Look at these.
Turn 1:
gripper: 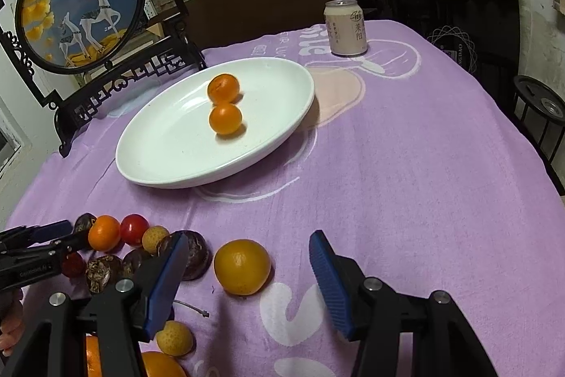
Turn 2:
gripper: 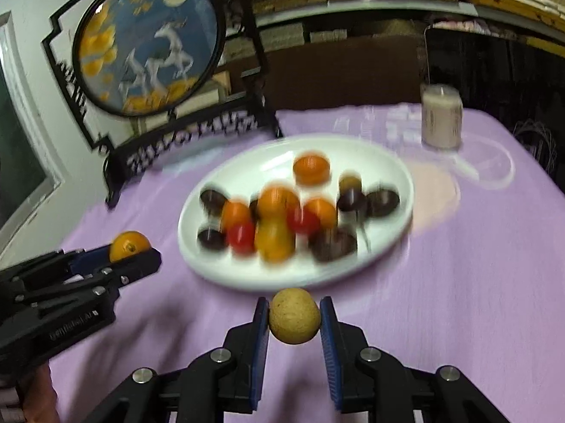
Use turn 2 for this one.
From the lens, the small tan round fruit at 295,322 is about 11 cm away.
